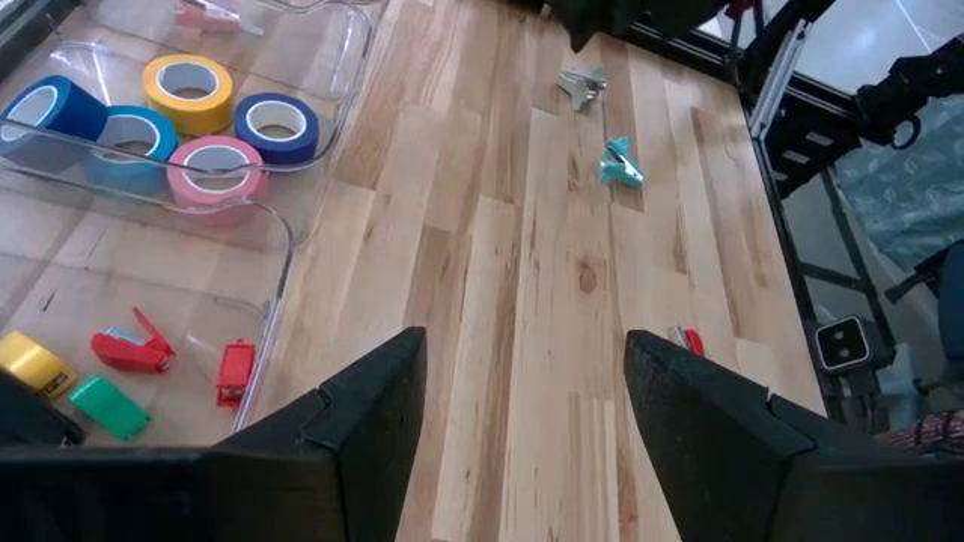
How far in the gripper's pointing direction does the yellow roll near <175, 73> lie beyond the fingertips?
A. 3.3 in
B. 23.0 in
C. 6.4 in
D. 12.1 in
D.
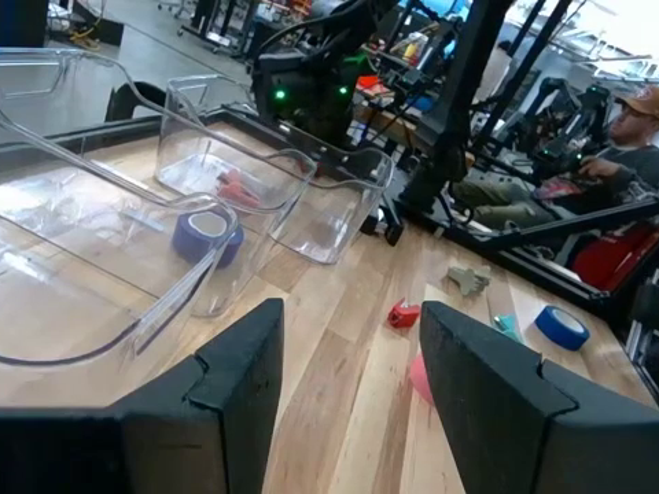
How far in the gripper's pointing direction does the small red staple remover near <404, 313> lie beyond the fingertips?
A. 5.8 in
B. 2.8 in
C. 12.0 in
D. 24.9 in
C.
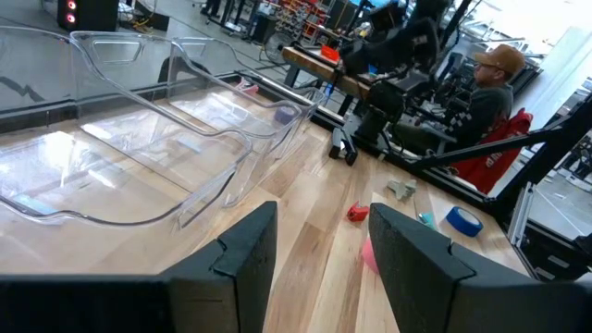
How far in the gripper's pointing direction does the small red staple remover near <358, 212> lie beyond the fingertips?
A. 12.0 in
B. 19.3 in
A.
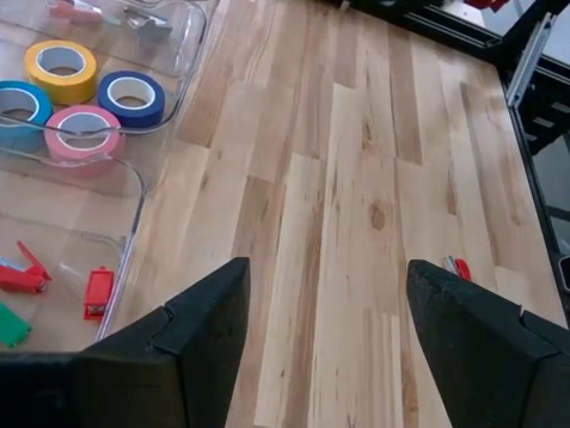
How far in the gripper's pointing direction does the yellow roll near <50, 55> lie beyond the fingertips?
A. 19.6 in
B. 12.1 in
B.
